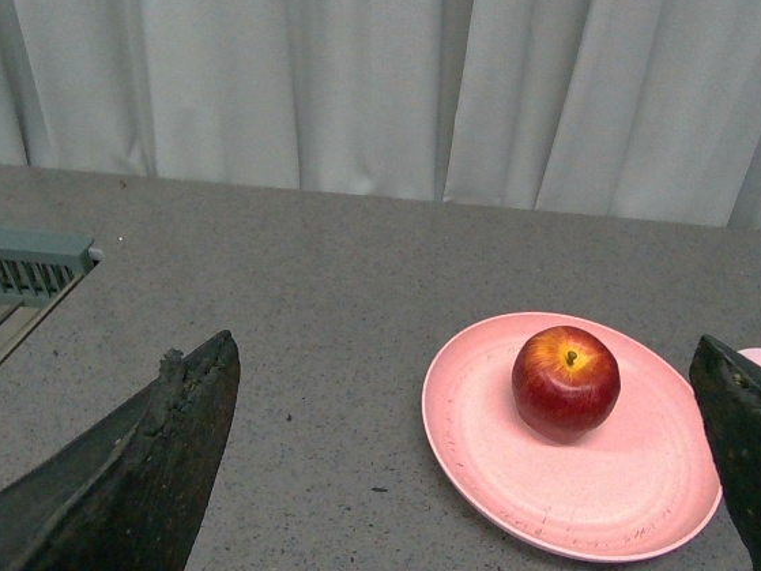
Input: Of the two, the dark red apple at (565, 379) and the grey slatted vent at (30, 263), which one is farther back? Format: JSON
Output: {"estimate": "grey slatted vent"}
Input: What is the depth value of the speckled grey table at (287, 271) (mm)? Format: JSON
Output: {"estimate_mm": 598}
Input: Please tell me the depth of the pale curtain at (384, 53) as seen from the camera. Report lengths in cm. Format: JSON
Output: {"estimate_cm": 64.9}
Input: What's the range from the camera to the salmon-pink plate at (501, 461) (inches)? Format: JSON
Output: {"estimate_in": 15.9}
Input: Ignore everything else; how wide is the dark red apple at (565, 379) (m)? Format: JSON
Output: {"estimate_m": 0.078}
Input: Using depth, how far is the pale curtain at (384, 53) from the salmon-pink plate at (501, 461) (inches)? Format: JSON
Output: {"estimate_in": 18.6}
